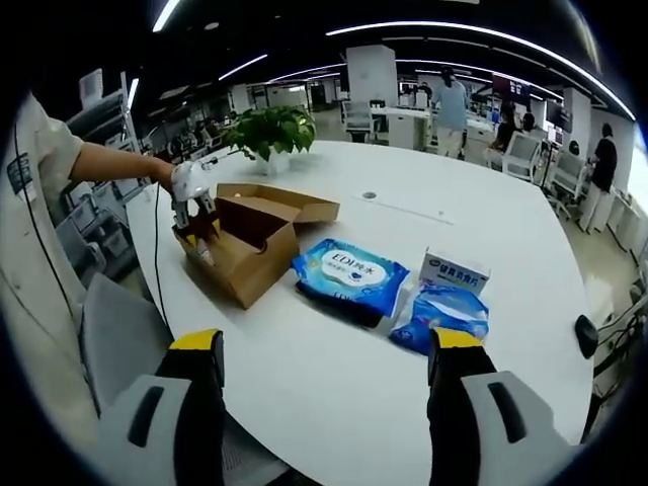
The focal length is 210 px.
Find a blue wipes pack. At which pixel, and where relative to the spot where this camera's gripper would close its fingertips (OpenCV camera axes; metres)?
[349, 271], offset (0.027, -0.005, 0.199)

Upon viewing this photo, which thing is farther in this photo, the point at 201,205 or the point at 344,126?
the point at 344,126

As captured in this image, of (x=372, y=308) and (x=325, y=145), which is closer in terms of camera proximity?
(x=372, y=308)

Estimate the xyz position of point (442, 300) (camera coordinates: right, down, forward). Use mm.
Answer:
(158, 82, 248)

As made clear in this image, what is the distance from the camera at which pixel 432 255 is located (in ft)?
1.012

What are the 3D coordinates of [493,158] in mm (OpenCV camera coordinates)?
(1889, -908, 1712)

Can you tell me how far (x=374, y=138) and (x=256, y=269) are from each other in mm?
3465

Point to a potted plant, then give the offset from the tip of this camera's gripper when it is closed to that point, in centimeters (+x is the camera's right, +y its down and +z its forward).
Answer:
[268, 133], offset (-22.1, -45.2, 58.0)

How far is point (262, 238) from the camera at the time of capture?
46.2cm

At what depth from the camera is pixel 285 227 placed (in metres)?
0.365

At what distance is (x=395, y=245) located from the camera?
0.430 meters

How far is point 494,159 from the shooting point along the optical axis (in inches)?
66.89

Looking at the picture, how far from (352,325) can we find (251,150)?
72.1 cm

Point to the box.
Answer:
(249, 254)

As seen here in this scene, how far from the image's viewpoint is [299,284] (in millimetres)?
366

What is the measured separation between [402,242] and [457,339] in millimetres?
368

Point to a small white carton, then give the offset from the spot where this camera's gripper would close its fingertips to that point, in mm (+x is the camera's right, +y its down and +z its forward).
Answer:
(452,271), offset (192, -3, 168)

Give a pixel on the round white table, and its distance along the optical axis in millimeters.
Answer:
[487, 213], 482 millimeters

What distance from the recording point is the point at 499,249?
0.371 m

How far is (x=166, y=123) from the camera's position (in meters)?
4.097

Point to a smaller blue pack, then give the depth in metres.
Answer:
(439,309), 0.235 metres

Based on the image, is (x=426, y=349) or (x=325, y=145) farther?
(x=325, y=145)

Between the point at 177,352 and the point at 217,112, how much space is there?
6774 millimetres
